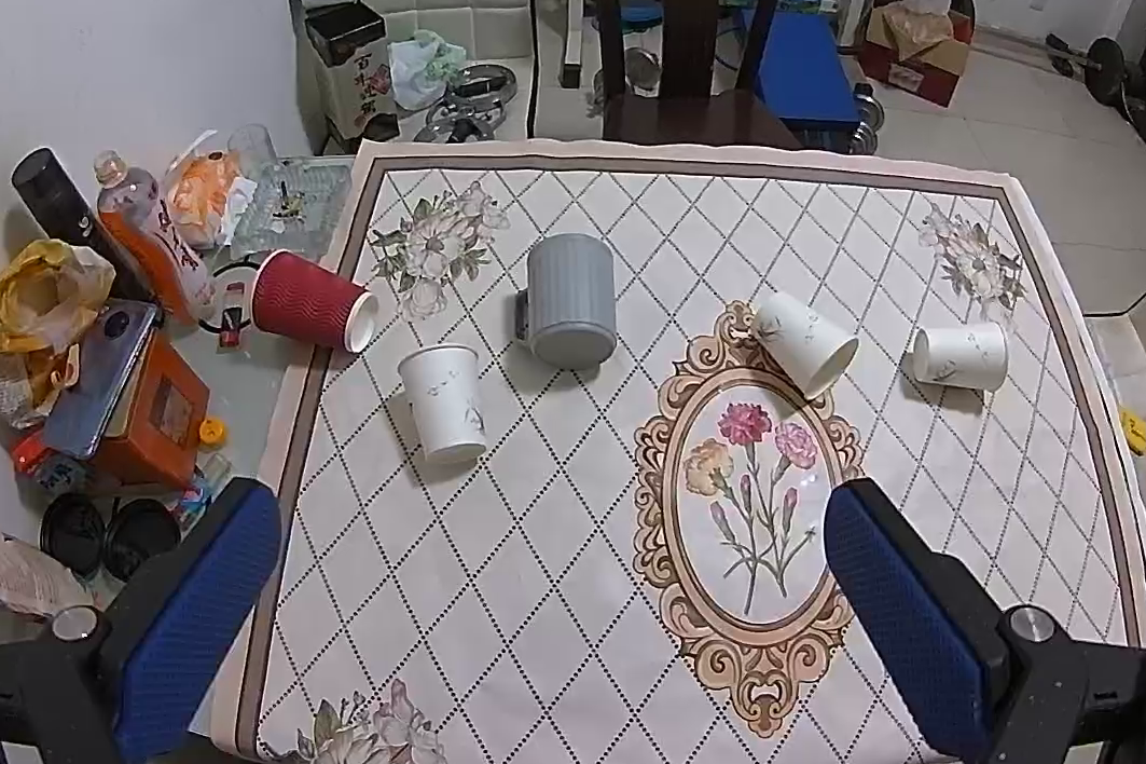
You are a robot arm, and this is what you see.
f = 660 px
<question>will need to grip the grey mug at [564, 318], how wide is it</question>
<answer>About 0.092 m, judging by the image.</answer>
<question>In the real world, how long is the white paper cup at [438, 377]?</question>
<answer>Around 0.100 m, longest side.</answer>
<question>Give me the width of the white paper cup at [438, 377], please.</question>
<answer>Roughly 0.058 m.</answer>
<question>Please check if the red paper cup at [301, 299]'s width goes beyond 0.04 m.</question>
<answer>yes</answer>
